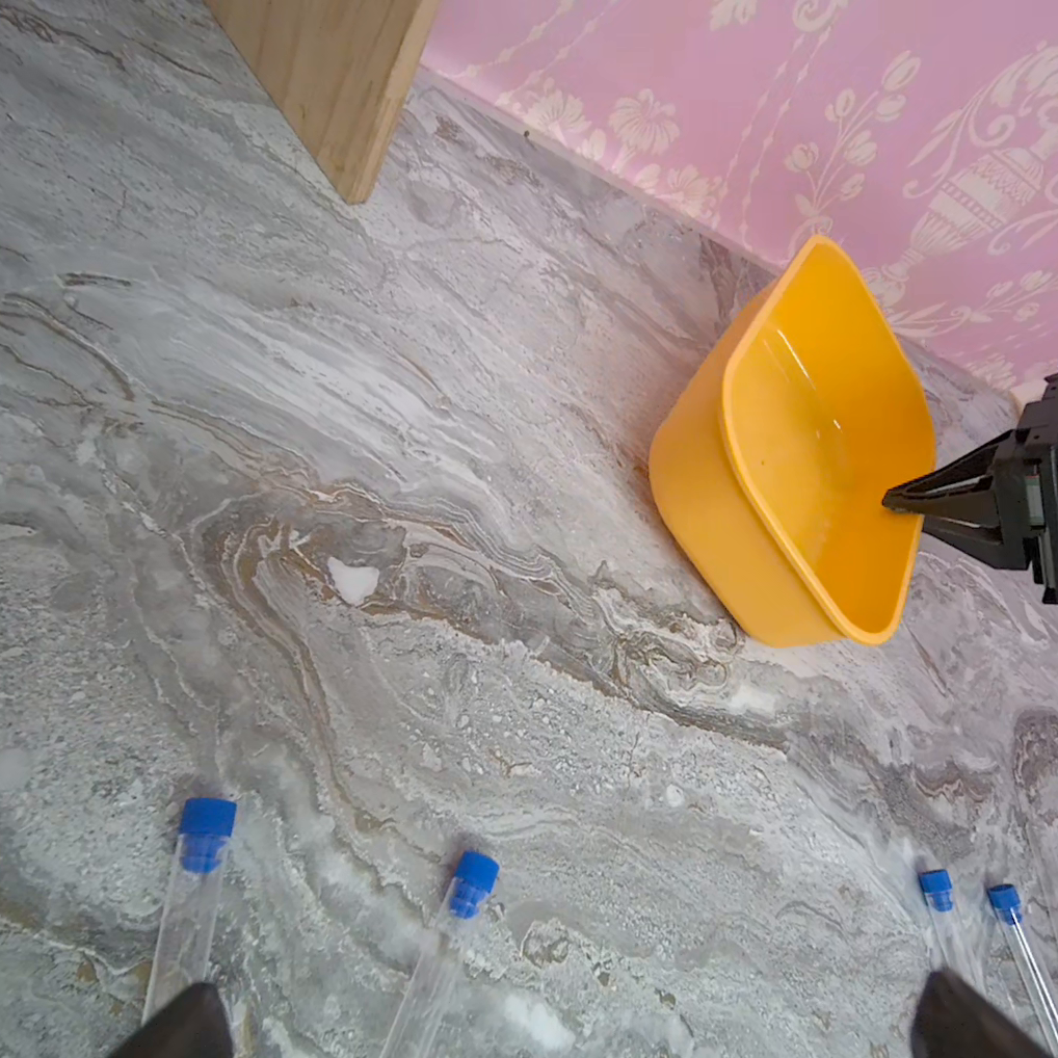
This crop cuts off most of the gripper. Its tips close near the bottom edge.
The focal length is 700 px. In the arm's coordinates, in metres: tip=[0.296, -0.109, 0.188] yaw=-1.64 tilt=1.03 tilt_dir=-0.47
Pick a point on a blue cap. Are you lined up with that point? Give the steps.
Blue cap: pixel (205, 812)
Going straight down, the gripper lands at: (286, 984)
Error right in the picture ≈ -0.034 m
Error up in the picture ≈ 0.047 m
Picture right, in the arm's axes = (cos(yaw), sin(yaw)) = (cos(-1.64), sin(-1.64)) = (-0.069, -0.998)
Picture up, in the arm's axes = (-sin(yaw), cos(yaw)) = (0.998, -0.069)
Move = error right × picture right + error up × picture up = -0.034 × (-0.069, -0.998) + 0.047 × (0.998, -0.069) = (0.049, 0.031) m
Target = tip + move = (0.296, -0.109) + (0.049, 0.031) = (0.345, -0.078) m
Distance to move = √(0.049² + 0.031²) = 0.058 m
Lined up (within 0.02 m)? 0.058 ≥ 0.02, so no
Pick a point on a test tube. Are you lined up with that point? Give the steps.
Test tube: pixel (413, 1032)
Going straight down, the gripper lands at: (286, 984)
Error right in the picture ≈ 0.043 m
Error up in the picture ≈ -0.015 m
Picture right, in the arm's axes = (cos(yaw), sin(yaw)) = (cos(-1.64), sin(-1.64)) = (-0.069, -0.998)
Picture up, in the arm's axes = (-sin(yaw), cos(yaw)) = (0.998, -0.069)
Move = error right × picture right + error up × picture up = 0.043 × (-0.069, -0.998) + (-0.015) × (0.998, -0.069) = (-0.018, -0.042) m
Target = tip + move = (0.296, -0.109) + (-0.018, -0.042) = (0.278, -0.151) m
Distance to move = √((-0.018)² + (-0.042)²) = 0.046 m
Lined up (within 0.02 m)? 0.046 ≥ 0.02, so no
